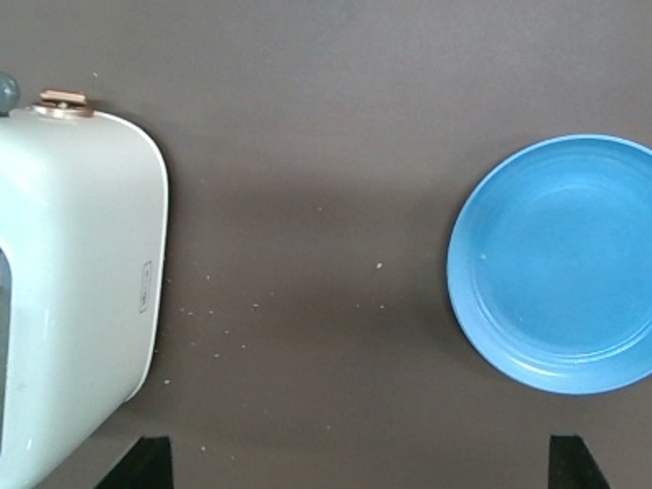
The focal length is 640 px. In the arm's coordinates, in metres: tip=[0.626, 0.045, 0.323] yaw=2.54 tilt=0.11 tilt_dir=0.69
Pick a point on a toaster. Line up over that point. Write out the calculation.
Toaster: at (48, 190)
Spot straight below the gripper: (402, 205)
Gap right in the image: about -0.181 m
Gap up in the image: about 0.042 m
Image right, in the arm's axes = (cos(yaw), sin(yaw)) = (cos(2.54), sin(2.54)) = (-0.824, 0.566)
Image up, in the arm's axes = (-sin(yaw), cos(yaw)) = (-0.566, -0.824)
Move = gap right * image right + gap up * image up = -0.181 * (-0.824, 0.566) + 0.042 * (-0.566, -0.824) = (0.125, -0.137) m
New position = tip + move = (0.626, 0.045) + (0.125, -0.137) = (0.751, -0.092) m
Length of the move = sqrt(0.125^2 + (-0.137)^2) = 0.185 m
Lined up before the move (within 0.02 m)? 0.185 >= 0.02, so no
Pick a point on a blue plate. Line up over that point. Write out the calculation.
Blue plate: at (583, 260)
Spot straight below the gripper: (402, 205)
Gap right in the image: about 0.138 m
Gap up in the image: about -0.045 m
Image right, in the arm's axes = (cos(yaw), sin(yaw)) = (cos(2.54), sin(2.54)) = (-0.824, 0.566)
Image up, in the arm's axes = (-sin(yaw), cos(yaw)) = (-0.566, -0.824)
Move = gap right * image right + gap up * image up = 0.138 * (-0.824, 0.566) + (-0.045) * (-0.566, -0.824) = (-0.088, 0.115) m
New position = tip + move = (0.626, 0.045) + (-0.088, 0.115) = (0.538, 0.160) m
Length of the move = sqrt((-0.088)^2 + 0.115^2) = 0.145 m
Lined up before the move (within 0.02 m)? 0.145 >= 0.02, so no
